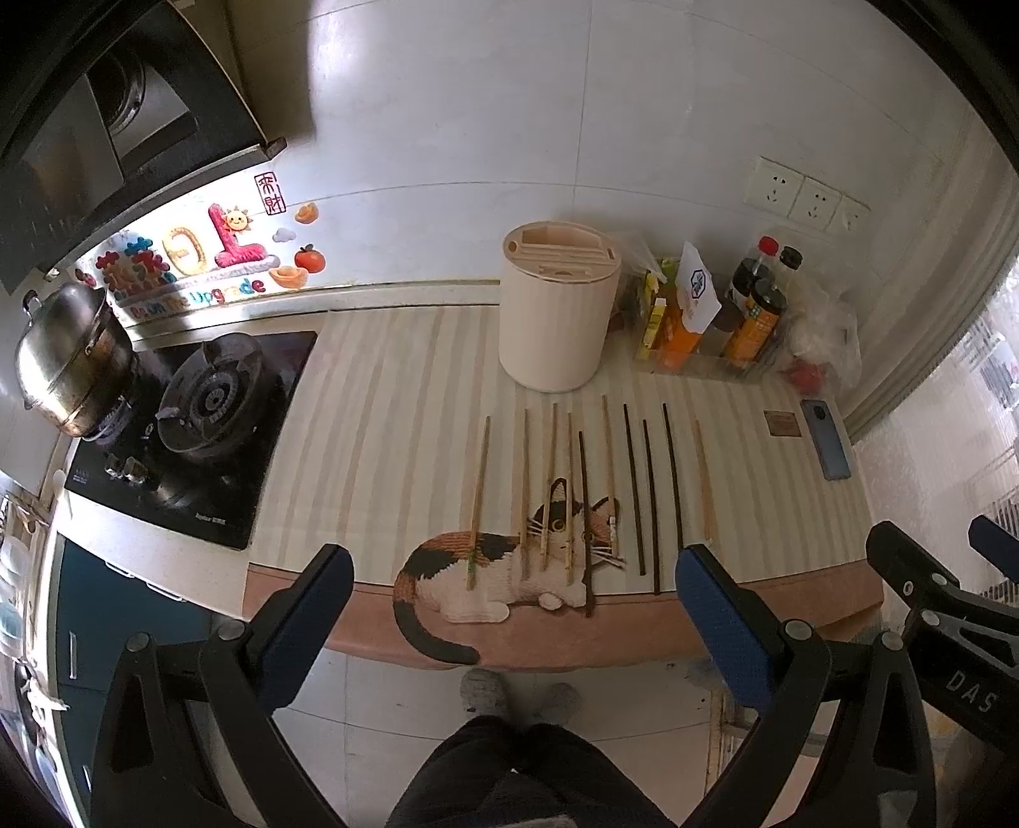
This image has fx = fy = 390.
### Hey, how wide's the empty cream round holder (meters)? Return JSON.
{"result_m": 0.139}

